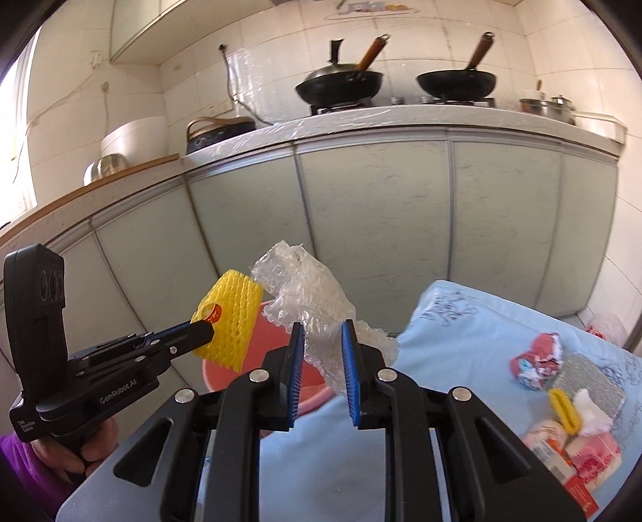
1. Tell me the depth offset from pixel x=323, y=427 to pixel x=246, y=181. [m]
It's 0.439m farther away.
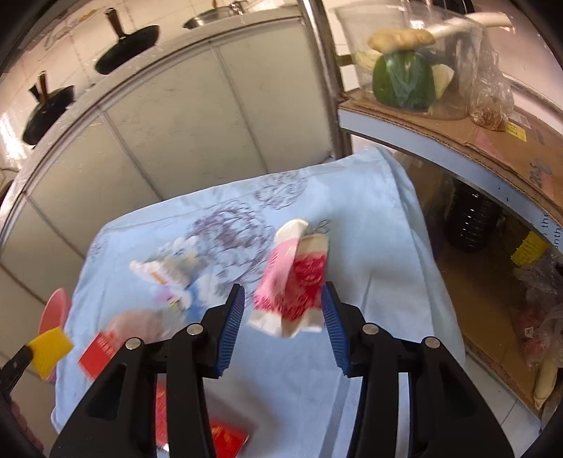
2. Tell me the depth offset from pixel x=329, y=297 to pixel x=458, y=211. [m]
It's 0.325m farther away.
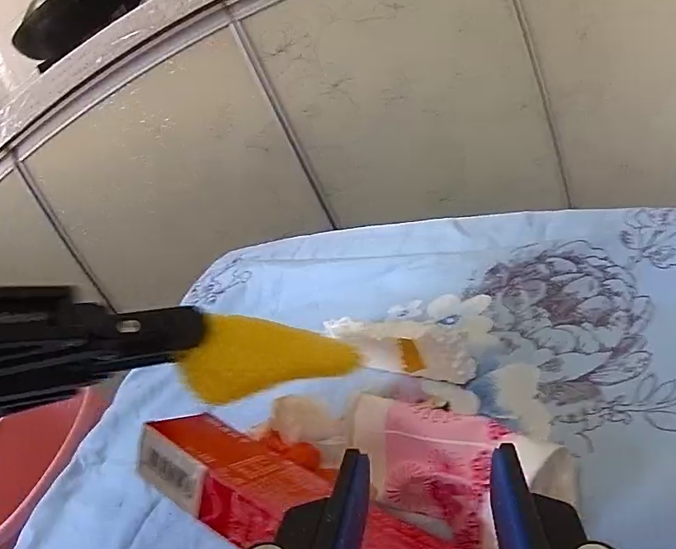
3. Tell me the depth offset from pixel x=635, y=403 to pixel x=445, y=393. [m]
It's 0.059m farther away.
